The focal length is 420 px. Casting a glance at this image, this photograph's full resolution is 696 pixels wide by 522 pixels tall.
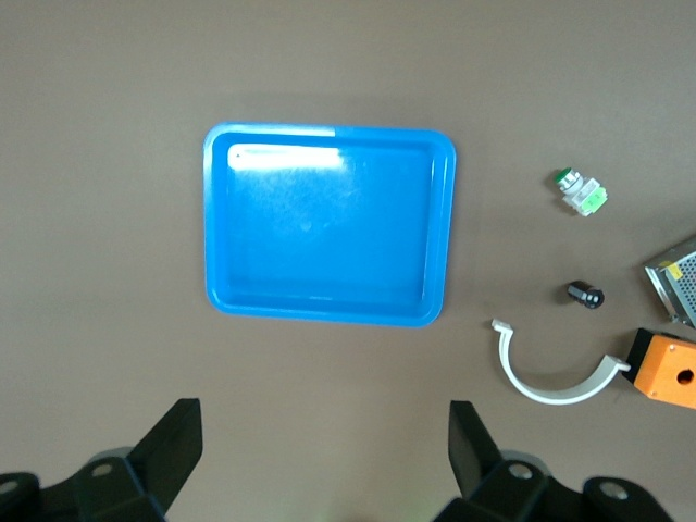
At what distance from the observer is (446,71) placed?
1.783 ft

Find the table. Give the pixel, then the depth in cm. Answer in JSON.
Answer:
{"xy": [322, 458], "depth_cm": 67.1}

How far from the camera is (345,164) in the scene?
0.576 metres

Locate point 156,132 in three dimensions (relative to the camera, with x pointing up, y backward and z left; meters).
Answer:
(0.186, -0.583, 0.272)

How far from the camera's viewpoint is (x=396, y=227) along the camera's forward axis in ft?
1.933

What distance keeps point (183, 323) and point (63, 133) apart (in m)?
0.318

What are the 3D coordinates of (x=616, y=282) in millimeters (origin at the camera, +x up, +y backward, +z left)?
(-23, -586, -370)

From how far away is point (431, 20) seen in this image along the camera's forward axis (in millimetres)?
532

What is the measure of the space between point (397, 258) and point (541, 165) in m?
0.228

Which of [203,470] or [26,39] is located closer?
[26,39]

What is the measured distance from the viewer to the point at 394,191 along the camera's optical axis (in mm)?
579

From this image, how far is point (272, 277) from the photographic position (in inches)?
24.19

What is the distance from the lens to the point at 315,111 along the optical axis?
0.564 meters

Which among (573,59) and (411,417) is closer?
(573,59)

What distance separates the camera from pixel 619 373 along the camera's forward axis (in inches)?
24.05

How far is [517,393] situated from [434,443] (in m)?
0.148

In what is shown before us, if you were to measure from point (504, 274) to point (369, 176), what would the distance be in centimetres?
23.4

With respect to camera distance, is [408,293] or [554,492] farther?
[408,293]
